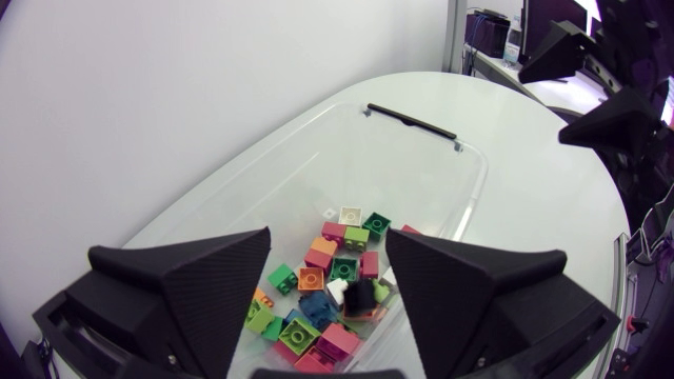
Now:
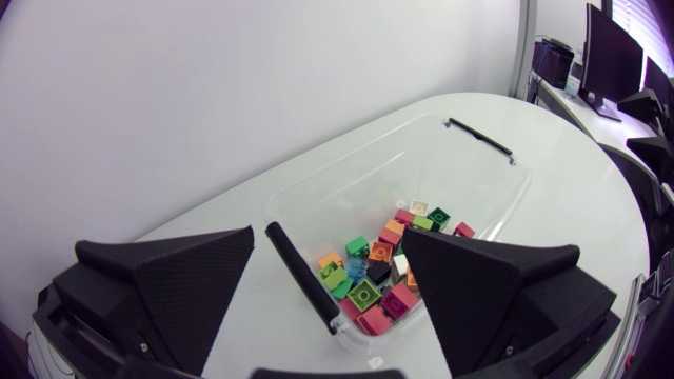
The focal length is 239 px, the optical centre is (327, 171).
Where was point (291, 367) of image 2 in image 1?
out of view
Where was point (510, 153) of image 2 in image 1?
[453, 137]
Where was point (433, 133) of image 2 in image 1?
[350, 125]
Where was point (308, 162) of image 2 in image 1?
[222, 179]
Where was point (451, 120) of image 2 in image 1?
[370, 107]
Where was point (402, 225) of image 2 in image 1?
[332, 243]
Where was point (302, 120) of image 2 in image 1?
[210, 132]
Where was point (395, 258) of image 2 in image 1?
[329, 285]
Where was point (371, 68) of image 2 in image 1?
[281, 62]
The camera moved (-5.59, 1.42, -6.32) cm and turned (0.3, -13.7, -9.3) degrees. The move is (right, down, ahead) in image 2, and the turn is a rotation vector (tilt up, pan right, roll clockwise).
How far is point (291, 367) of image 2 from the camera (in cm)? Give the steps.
Match in image 1: out of view, so can't triangulate
Depth ≈ 24.3 cm
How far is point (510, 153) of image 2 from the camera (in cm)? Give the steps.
Match in image 1: (453, 137)
Lens distortion: too large to triangulate
Depth ≈ 23.7 cm
